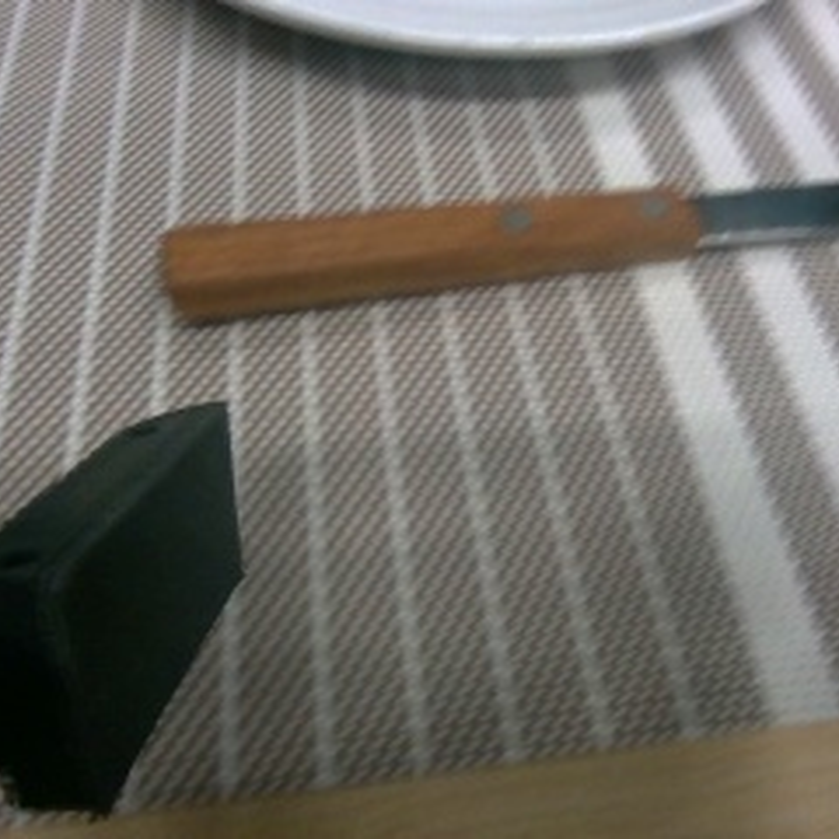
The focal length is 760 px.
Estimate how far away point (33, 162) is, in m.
0.154
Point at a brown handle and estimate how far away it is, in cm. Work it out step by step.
Location: (263, 267)
Endpoints: (165, 276), (698, 233)
Apparent size = √((698 - 165)² + (276 - 233)²) = 535 px
Real size ≈ 9.9 cm
Depth = focal length × real size / apparent size = 760 × 9.9 / 535 = 14.1 cm
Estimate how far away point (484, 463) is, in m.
0.127
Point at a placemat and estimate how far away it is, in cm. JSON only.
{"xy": [564, 463], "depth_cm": 12.8}
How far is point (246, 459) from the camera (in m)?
0.125
